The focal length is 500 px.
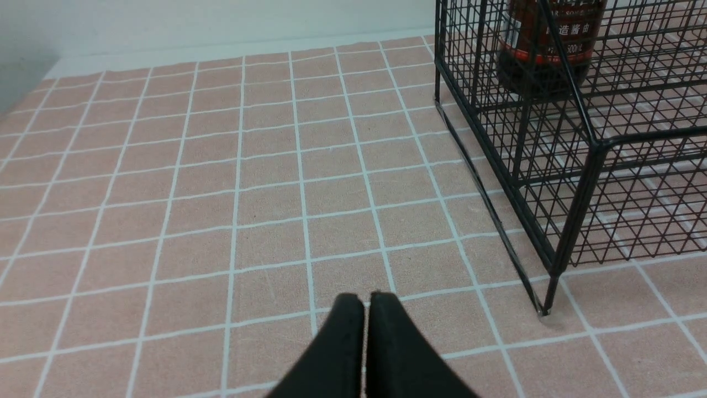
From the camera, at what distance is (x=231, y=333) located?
0.951ft

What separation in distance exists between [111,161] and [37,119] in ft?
0.422

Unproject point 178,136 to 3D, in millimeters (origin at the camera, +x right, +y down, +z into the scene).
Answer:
(-162, -62, 455)

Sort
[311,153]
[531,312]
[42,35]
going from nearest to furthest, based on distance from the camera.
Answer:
1. [531,312]
2. [311,153]
3. [42,35]

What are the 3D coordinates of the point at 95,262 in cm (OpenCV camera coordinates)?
(-17.5, 3.9, 33.8)

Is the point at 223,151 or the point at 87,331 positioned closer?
the point at 87,331

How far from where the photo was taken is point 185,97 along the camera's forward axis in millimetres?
514

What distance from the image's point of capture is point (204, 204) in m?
0.380

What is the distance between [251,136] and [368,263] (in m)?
0.191

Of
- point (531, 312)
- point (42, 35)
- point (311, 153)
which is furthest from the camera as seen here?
point (42, 35)

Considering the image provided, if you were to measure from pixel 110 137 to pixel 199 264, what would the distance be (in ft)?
0.660

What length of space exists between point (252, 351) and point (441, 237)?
14.5 cm

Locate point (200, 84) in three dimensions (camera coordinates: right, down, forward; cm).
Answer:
(-16.6, -12.8, 53.2)

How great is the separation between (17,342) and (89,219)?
0.108m

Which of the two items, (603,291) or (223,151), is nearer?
(603,291)

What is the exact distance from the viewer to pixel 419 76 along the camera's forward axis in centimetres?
52.5

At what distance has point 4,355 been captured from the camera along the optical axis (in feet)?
0.934

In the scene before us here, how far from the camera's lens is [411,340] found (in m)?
0.090

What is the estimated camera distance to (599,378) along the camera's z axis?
0.258m

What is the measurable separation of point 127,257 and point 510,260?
25.6cm

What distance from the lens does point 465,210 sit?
361mm

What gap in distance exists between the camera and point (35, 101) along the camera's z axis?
1.707 feet

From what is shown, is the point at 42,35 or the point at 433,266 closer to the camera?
the point at 433,266
